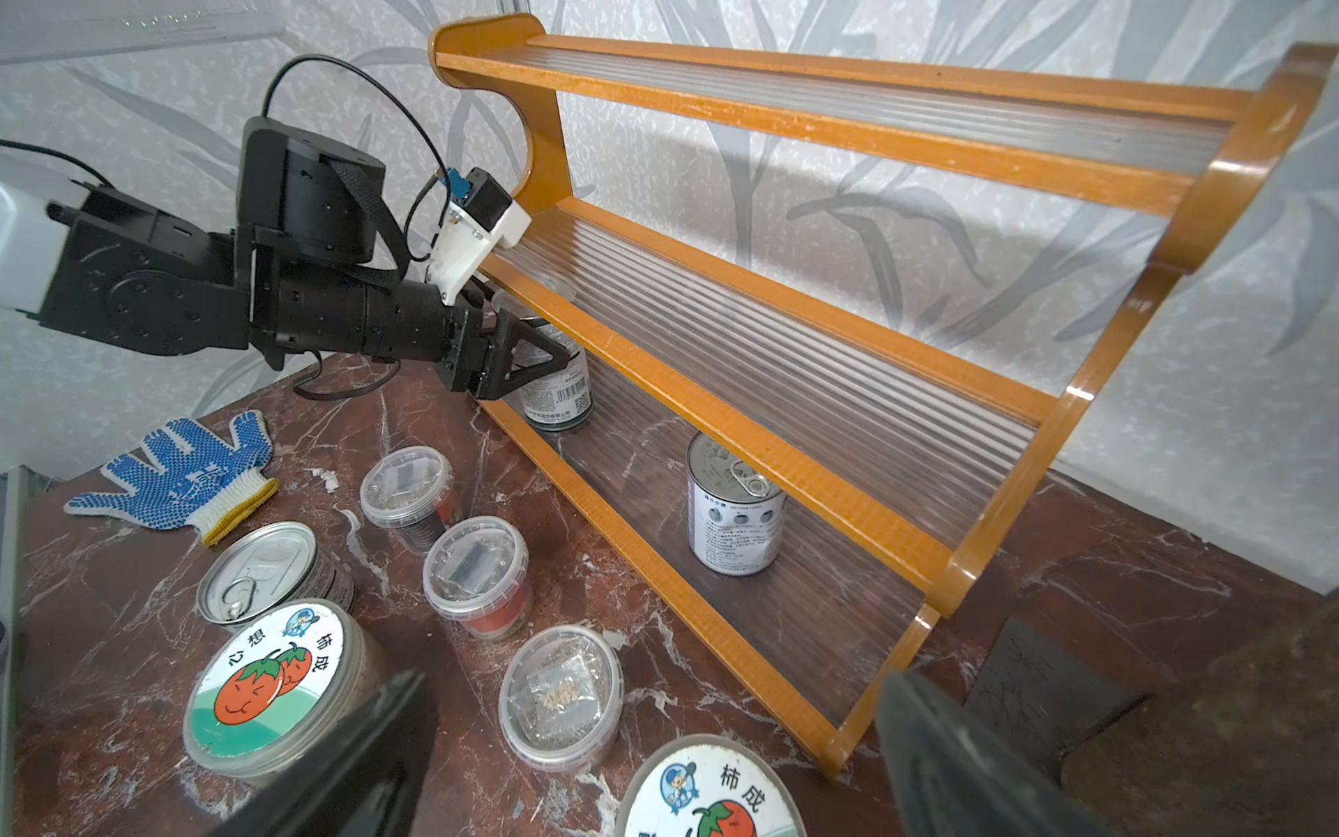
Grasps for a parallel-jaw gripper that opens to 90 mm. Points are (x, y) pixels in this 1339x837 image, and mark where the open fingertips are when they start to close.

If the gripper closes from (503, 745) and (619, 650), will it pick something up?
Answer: Yes

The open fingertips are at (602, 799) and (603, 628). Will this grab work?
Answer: Yes

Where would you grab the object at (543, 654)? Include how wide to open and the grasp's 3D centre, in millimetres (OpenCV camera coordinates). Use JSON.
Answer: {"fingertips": [[504, 769], [631, 658]], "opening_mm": 90, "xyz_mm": [-50, 164, 287]}

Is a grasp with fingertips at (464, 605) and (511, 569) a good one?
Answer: No

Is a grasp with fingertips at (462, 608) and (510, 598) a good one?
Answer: No

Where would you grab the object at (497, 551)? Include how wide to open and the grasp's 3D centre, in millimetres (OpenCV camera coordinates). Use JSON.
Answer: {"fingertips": [[428, 628], [540, 546]], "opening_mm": 90, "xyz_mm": [-122, 112, 346]}

